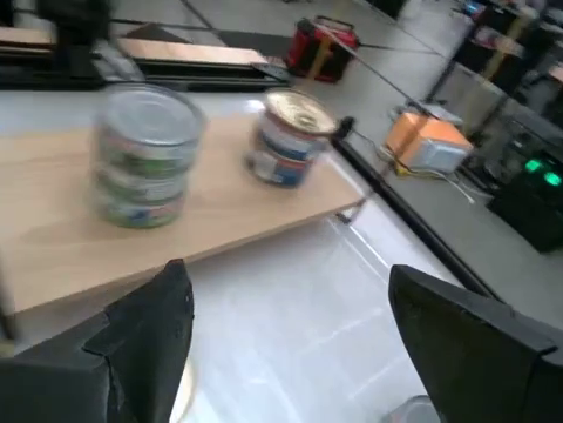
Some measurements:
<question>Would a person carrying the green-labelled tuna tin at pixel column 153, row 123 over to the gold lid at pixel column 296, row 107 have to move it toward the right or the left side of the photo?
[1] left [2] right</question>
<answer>[2]</answer>
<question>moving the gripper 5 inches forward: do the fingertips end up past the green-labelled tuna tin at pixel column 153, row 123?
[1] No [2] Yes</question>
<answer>[1]</answer>
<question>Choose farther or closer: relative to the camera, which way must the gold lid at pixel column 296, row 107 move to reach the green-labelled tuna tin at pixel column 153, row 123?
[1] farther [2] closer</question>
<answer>[2]</answer>
